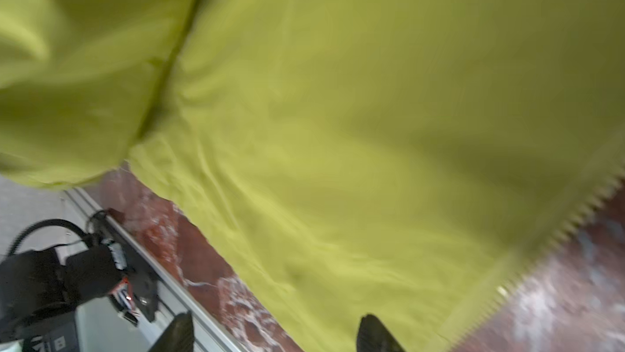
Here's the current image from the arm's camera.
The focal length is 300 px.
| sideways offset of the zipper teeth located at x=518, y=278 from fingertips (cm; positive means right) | 10.2 |
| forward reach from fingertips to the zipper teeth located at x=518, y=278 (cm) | 2.5 |
